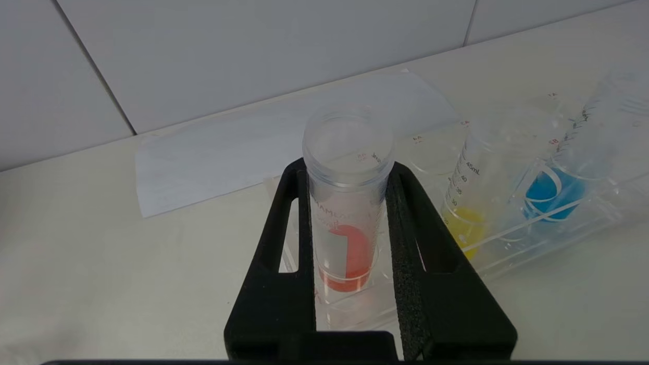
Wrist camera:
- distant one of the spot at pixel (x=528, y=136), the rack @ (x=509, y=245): The rack @ (x=509, y=245).
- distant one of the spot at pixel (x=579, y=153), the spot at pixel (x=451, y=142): The spot at pixel (x=451, y=142).
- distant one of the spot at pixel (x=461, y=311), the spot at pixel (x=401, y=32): The spot at pixel (x=401, y=32).
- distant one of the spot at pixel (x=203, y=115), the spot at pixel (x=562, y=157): The spot at pixel (x=203, y=115).
